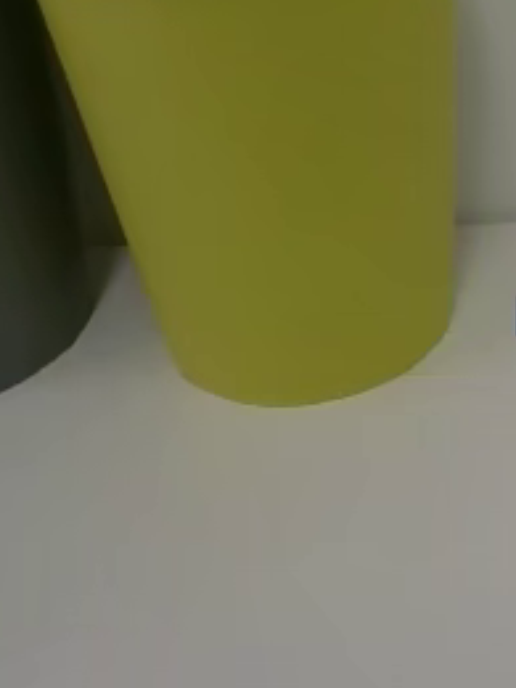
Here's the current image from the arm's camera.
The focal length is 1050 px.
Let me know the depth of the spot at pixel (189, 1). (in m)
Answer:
0.395 metres
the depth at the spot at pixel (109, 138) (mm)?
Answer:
478 millimetres
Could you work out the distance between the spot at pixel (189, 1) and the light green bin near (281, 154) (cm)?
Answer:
7.7 centimetres
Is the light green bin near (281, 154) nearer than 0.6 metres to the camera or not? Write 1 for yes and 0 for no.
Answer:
1
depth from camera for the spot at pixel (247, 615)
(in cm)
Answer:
42.4 centimetres
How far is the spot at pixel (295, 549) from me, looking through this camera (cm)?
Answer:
44.5 centimetres
